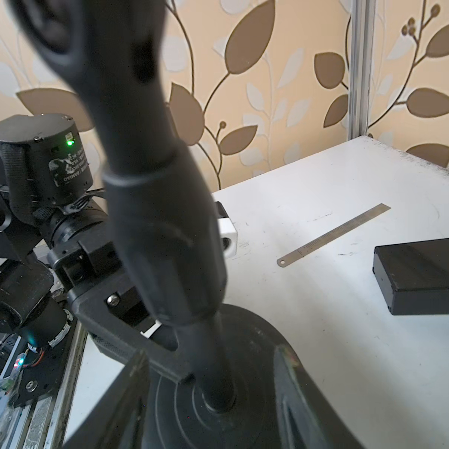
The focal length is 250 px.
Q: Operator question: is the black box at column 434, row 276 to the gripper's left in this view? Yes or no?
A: No.
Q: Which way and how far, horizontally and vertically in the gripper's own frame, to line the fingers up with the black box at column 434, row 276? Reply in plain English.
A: You'd move 25.1 centimeters to the right and 9.0 centimeters down.
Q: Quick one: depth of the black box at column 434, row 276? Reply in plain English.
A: It's roughly 27.9 centimeters from the lens.
